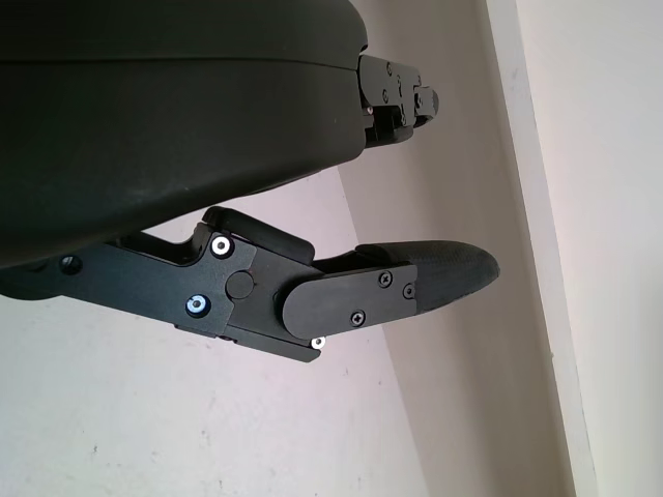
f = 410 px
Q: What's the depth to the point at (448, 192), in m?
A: 0.327 m
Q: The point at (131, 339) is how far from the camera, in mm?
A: 174 mm
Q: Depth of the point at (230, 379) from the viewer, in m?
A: 0.214 m
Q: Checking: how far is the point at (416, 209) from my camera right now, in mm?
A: 344 mm
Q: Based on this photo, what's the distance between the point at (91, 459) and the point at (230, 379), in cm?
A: 7.3 cm
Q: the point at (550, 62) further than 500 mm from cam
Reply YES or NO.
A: NO
